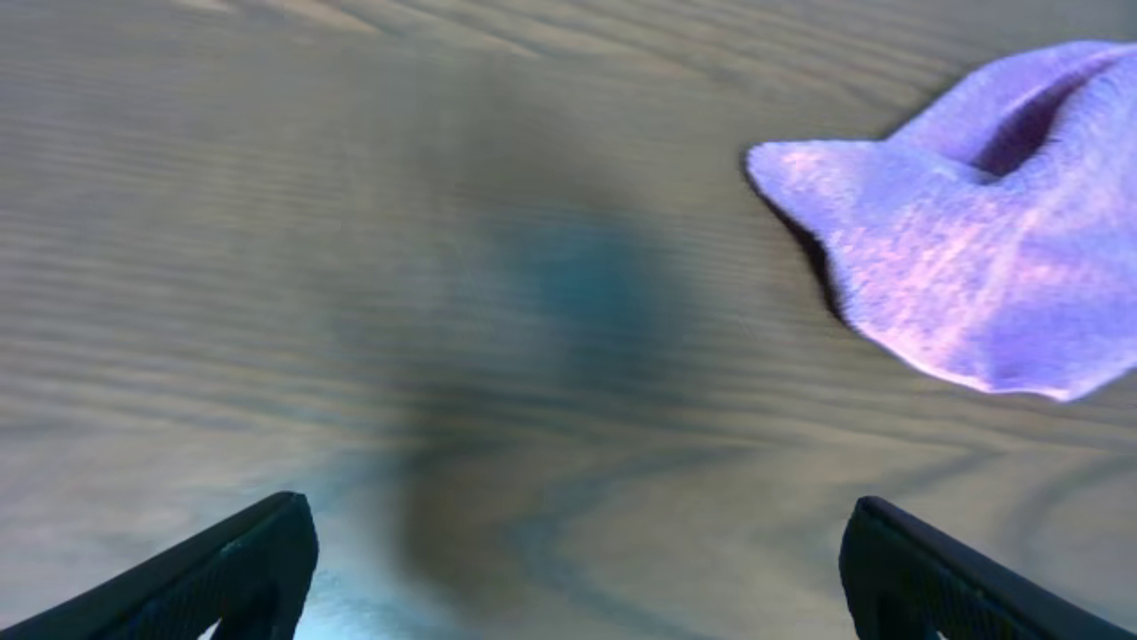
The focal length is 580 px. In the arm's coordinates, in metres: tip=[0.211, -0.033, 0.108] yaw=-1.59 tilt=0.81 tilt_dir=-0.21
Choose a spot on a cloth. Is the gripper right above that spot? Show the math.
Cloth: at (969, 214)
Where the gripper would land: (501, 522)
Offset right in the picture ≈ 0.191 m
Offset up in the picture ≈ 0.127 m
Picture right, in the arm's axes = (cos(yaw), sin(yaw)) = (cos(-1.59), sin(-1.59)) = (-0.019, -1.000)
Picture up, in the arm's axes = (-sin(yaw), cos(yaw)) = (1.000, -0.019)
Move = offset right * picture right + offset up * picture up = 0.191 * (-0.019, -1.000) + 0.127 * (1.000, -0.019) = (0.123, -0.193) m
Goal = tip + move = (0.211, -0.033) + (0.123, -0.193) = (0.334, -0.226) m
Distance to move = sqrt(0.123^2 + (-0.193)^2) = 0.229 m
Lined up (within 0.02 m)? 0.229 >= 0.02, so no
